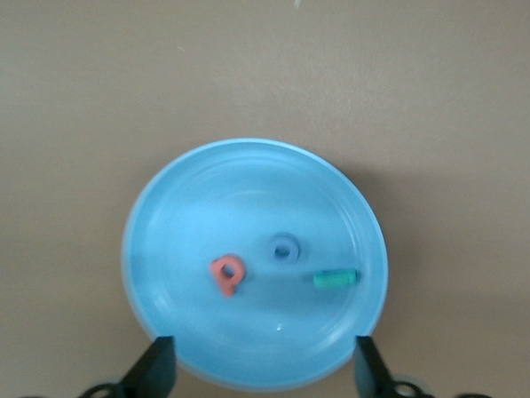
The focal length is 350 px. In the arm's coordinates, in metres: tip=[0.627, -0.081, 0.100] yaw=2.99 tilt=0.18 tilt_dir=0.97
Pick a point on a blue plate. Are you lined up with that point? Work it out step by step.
Blue plate: at (232, 195)
Spot straight below the gripper: (284, 261)
Gap right in the picture ≈ -0.038 m
Gap up in the picture ≈ 0.053 m
Picture right, in the arm's axes = (cos(yaw), sin(yaw)) = (cos(2.99), sin(2.99)) = (-0.989, 0.151)
Picture up, in the arm's axes = (-sin(yaw), cos(yaw)) = (-0.151, -0.989)
Move = gap right · picture right + gap up · picture up = -0.038 · (-0.989, 0.151) + 0.053 · (-0.151, -0.989) = (0.030, -0.058) m
New position = tip + move = (0.627, -0.081) + (0.030, -0.058) = (0.657, -0.139) m
Distance to move = √(0.030² + (-0.058)²) = 0.065 m
Lined up (within 0.02 m)? 0.065 ≥ 0.02, so no
